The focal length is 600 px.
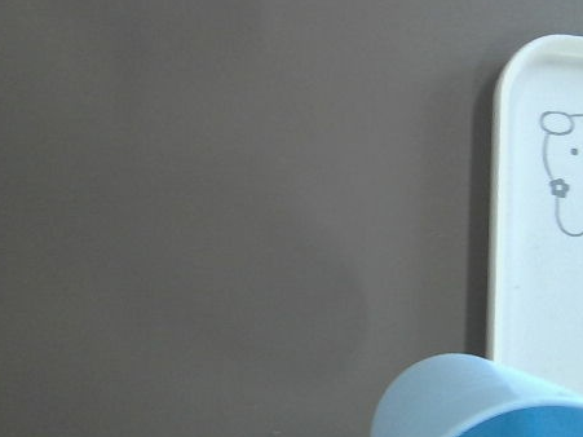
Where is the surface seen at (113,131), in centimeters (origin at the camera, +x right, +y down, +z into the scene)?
(-7.9, -3.9, 27.2)

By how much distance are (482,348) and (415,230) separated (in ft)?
0.216

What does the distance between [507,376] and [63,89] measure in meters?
0.218

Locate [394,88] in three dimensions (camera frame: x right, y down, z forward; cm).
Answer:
(5.0, -6.4, 28.9)

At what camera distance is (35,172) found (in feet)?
0.878

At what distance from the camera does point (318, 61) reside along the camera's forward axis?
0.936ft

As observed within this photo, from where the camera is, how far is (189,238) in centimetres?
27.3

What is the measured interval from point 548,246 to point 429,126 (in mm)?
85

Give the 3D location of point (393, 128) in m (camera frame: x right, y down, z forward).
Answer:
(0.050, -0.044, 0.288)

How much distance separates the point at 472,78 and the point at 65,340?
225 millimetres

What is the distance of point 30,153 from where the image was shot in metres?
0.268

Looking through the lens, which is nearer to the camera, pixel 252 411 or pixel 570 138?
pixel 252 411

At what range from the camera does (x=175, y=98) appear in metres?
0.276

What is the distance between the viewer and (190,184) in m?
0.275

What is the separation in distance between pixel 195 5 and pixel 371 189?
11.8cm

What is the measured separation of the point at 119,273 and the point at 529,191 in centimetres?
19.8

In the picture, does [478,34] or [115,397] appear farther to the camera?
[478,34]

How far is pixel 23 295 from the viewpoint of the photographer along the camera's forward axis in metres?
0.264

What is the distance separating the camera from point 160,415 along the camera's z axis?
26.8cm

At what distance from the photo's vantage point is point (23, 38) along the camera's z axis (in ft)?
0.887
